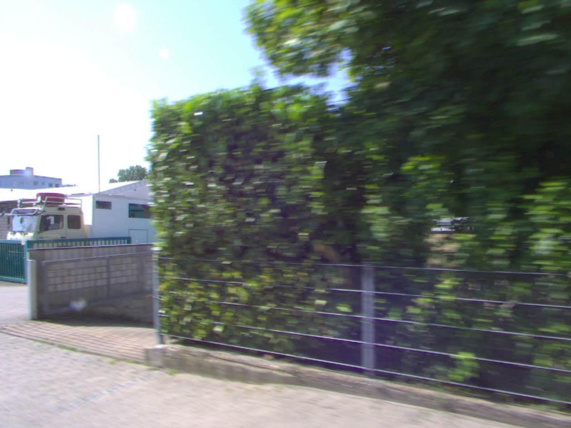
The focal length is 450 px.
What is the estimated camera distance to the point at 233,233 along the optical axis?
4193 millimetres

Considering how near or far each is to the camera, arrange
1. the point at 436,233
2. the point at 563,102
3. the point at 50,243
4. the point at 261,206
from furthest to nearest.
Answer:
1. the point at 50,243
2. the point at 261,206
3. the point at 436,233
4. the point at 563,102

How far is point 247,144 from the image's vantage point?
4198 millimetres

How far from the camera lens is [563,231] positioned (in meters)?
2.85

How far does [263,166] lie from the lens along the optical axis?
4006mm

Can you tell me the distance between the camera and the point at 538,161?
3.53 m

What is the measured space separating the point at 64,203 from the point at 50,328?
44.9 feet

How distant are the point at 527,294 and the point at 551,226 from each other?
491 mm

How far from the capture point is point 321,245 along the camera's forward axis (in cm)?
389

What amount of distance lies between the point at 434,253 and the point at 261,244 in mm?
1568

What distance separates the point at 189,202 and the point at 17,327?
15.0 ft

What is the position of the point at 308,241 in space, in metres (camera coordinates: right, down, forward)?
(0.21, 0.24, 4.00)

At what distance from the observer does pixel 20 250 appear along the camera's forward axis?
1643 cm

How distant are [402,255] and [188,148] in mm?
2286

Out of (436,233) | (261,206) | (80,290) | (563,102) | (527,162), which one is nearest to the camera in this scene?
(563,102)

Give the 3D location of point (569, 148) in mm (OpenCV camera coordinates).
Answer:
(2056, -457, 3174)

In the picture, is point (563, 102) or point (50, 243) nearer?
point (563, 102)

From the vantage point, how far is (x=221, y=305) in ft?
14.4

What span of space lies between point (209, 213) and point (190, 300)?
94 cm

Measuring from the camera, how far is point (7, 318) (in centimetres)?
830

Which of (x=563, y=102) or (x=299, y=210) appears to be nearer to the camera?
(x=563, y=102)

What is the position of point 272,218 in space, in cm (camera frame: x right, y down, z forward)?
(-11, 4, 398)

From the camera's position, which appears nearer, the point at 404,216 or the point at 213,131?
the point at 404,216
